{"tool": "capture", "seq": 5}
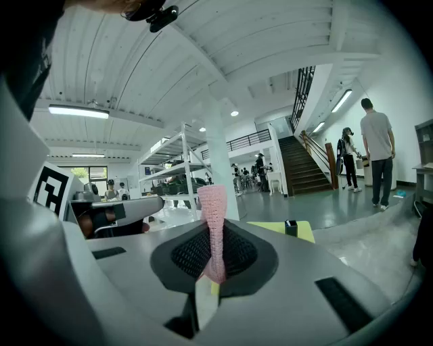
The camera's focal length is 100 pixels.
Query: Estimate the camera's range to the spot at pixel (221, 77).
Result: About 1.31 m from the camera.
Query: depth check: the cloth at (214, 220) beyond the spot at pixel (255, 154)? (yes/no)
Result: no
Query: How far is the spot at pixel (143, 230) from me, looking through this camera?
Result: Estimated at 0.14 m.
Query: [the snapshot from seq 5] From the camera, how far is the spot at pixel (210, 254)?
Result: The spot at pixel (210, 254) sits about 0.09 m away.
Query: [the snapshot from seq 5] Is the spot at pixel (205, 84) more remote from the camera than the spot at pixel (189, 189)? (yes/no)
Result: yes
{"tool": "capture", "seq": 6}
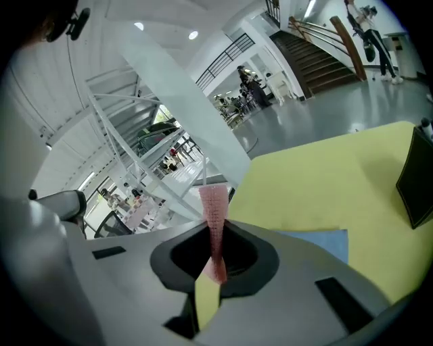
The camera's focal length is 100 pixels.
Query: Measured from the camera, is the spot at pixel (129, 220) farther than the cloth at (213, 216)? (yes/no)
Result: yes
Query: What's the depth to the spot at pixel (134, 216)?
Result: It's about 1.59 m away.
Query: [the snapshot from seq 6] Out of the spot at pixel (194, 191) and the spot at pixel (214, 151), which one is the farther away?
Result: The spot at pixel (194, 191) is farther.
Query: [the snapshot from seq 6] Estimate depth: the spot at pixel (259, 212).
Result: 0.22 m.
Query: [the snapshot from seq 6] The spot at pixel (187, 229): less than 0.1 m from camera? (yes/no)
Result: yes
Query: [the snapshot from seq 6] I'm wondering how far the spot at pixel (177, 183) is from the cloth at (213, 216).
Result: Just about 1.11 m.
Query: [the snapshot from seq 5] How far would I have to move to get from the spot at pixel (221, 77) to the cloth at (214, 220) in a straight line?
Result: Approximately 1.97 m.
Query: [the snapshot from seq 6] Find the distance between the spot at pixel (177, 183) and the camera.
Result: Its depth is about 1.10 m.
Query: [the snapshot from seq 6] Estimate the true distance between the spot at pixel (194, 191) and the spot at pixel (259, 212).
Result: Approximately 1.69 m.
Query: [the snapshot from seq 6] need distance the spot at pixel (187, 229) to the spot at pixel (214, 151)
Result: approx 0.80 m
